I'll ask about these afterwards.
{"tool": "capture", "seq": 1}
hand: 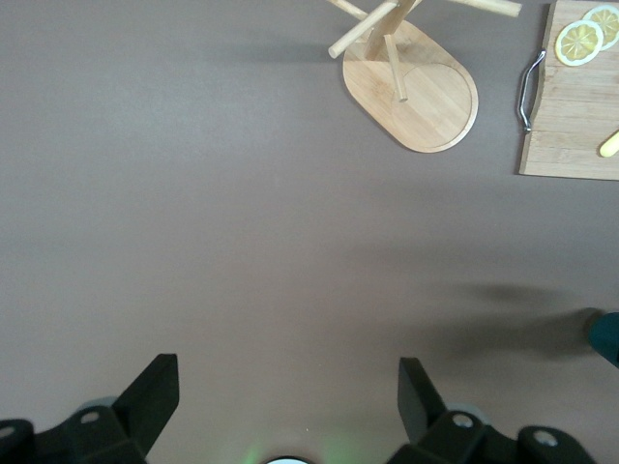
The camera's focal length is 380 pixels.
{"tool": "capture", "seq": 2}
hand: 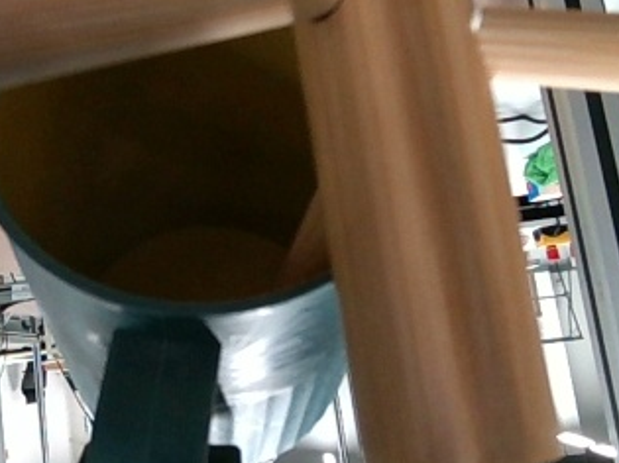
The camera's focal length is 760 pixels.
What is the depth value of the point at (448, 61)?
3.8 inches
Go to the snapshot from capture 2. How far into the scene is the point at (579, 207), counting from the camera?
21.3 inches
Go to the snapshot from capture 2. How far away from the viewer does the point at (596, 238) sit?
20.9 inches
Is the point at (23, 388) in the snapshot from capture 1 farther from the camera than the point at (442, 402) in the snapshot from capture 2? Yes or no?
yes
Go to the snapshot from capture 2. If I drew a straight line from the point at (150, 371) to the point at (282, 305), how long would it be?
0.8 inches
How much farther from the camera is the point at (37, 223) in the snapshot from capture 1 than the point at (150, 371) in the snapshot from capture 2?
19.9 inches
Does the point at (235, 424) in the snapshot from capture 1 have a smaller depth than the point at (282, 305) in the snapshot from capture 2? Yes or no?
no
